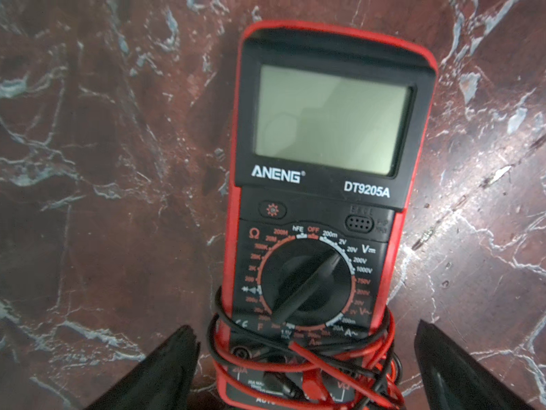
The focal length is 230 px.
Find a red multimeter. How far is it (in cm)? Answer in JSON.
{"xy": [333, 93], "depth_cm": 9.4}
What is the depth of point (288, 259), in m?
0.110
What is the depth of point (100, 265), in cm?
15.5
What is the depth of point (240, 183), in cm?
10.3
